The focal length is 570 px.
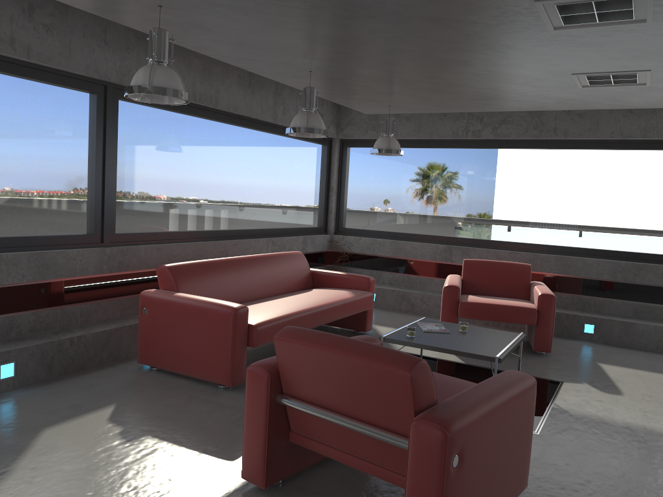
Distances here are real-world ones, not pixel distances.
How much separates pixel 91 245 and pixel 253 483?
309cm

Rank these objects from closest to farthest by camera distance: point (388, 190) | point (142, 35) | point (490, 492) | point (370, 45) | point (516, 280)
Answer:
1. point (490, 492)
2. point (370, 45)
3. point (142, 35)
4. point (516, 280)
5. point (388, 190)

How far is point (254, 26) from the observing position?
383cm

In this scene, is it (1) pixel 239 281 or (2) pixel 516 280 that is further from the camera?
(2) pixel 516 280

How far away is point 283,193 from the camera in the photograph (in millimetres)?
7959

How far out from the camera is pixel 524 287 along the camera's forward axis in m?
6.80

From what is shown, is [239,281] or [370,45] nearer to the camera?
[370,45]

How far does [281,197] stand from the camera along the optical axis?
26.0ft

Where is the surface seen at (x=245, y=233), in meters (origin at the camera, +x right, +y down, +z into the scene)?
(-1.08, -0.18, 7.19)

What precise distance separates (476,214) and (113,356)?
5180 mm

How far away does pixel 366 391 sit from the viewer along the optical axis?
2.55 m

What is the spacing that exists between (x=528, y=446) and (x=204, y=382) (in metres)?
2.61

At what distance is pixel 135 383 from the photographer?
177 inches

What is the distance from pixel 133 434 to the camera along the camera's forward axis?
11.7 ft

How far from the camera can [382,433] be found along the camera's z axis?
2517 millimetres

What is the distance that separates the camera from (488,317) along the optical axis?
6101 millimetres

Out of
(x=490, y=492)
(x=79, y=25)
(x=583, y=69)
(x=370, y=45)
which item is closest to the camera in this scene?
(x=490, y=492)

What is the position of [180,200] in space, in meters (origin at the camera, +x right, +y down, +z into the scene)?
(-1.63, -0.52, 6.23)

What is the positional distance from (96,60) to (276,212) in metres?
3.36

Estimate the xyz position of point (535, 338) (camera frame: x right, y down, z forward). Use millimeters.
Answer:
(2167, 958, 6090)

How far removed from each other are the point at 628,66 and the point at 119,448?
173 inches

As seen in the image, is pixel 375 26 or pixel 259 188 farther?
pixel 259 188

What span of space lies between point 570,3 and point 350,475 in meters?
2.83
